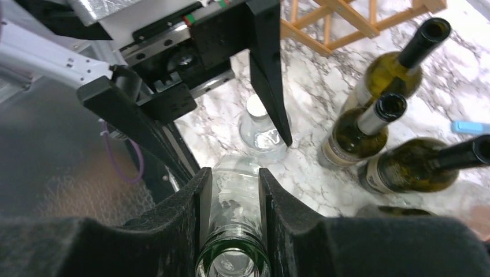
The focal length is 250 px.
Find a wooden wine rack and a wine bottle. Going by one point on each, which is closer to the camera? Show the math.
Wooden wine rack: at (370, 27), depth ≈ 45.9 cm
Wine bottle: at (417, 167), depth ≈ 31.0 cm
Comparison: 31.0 < 45.9
Closer: wine bottle
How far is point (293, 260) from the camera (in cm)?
5.1
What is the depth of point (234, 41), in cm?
19.0
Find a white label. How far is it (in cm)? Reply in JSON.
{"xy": [373, 177], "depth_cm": 41.8}
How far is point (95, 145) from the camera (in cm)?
61.0
